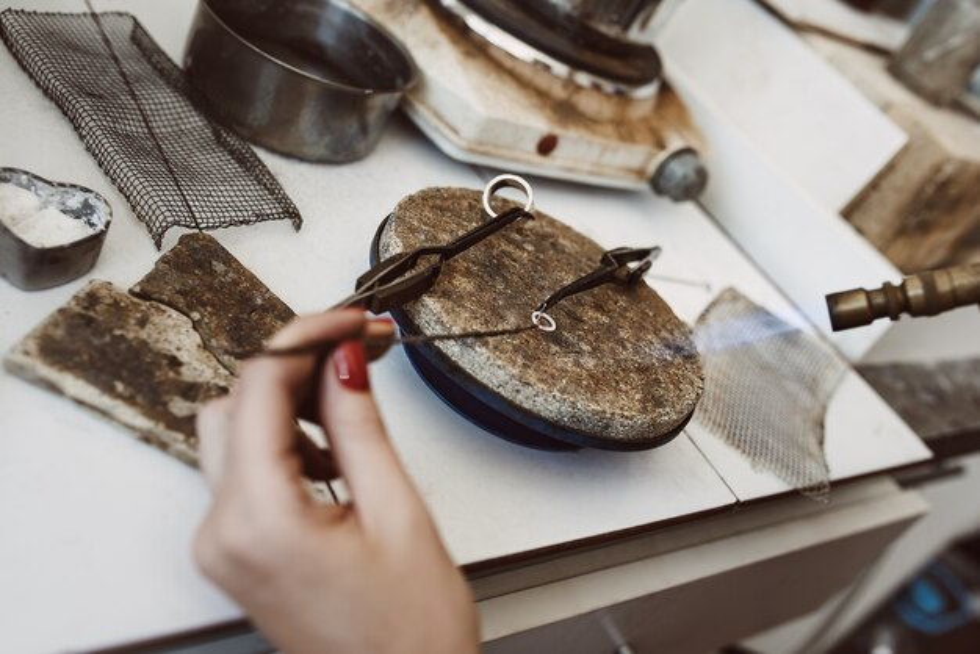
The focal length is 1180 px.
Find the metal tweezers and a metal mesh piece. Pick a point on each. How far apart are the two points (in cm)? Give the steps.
Metal tweezers: at (421, 279), depth ≈ 46.4 cm
Metal mesh piece: at (767, 390), depth ≈ 60.0 cm
Gap in the image plane ≈ 17.6 cm
Depth gap = 60.0 - 46.4 = 13.6 cm
Distance = √(gap in the image plane² + depth gap²) = √(17.6² + 13.6²) = 22.2 cm
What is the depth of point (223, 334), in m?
0.450
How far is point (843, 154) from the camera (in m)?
0.728
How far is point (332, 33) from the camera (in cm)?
59.8
